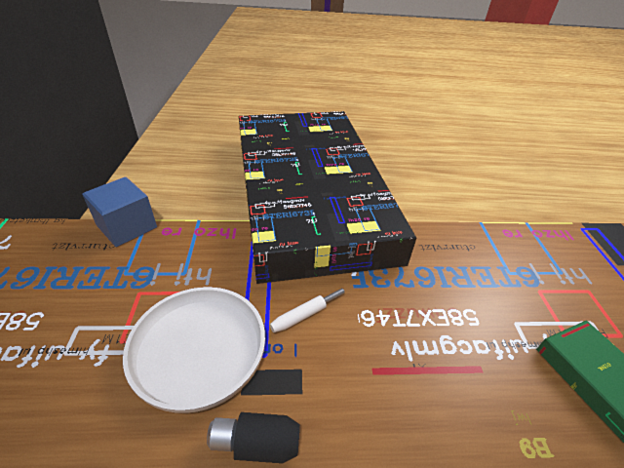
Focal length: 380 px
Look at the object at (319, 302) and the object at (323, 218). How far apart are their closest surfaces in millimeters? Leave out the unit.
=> 17
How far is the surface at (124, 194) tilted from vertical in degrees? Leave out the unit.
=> 90
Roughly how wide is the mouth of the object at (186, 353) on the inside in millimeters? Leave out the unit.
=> 74
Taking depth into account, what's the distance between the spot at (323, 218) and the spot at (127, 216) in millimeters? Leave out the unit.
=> 144
